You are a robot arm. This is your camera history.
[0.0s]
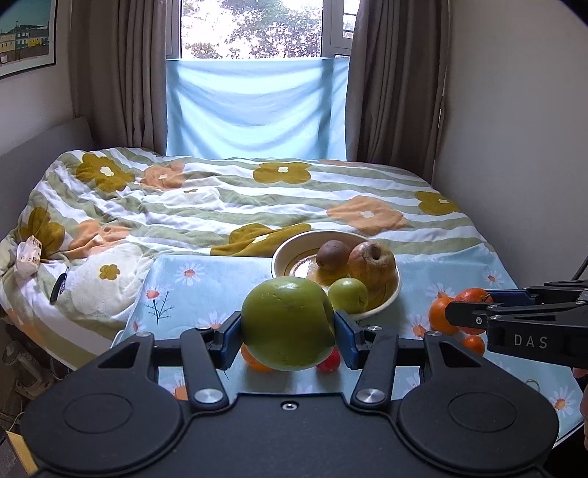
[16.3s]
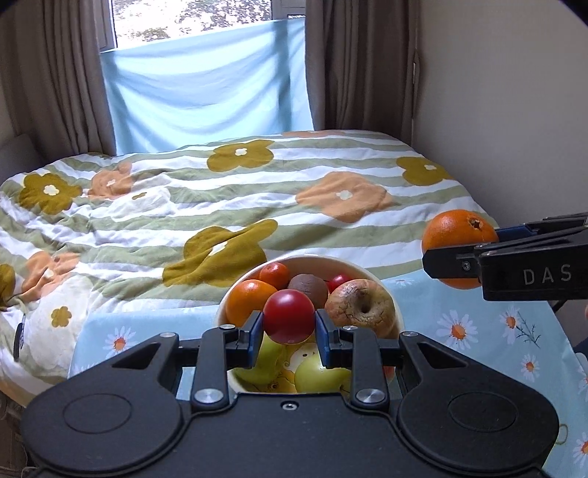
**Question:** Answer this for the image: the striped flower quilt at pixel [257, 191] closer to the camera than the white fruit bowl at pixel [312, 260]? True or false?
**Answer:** False.

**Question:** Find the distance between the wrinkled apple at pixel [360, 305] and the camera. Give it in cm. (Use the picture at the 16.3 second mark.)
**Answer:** 25.5

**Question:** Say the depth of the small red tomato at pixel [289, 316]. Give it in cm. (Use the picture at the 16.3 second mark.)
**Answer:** 14.2

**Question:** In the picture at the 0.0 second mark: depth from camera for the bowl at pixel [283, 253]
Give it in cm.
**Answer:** 44.9

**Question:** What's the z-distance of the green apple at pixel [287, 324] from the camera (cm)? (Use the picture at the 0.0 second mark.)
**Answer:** 12.1

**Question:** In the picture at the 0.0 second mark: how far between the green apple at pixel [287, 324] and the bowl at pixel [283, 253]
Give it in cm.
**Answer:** 33.0

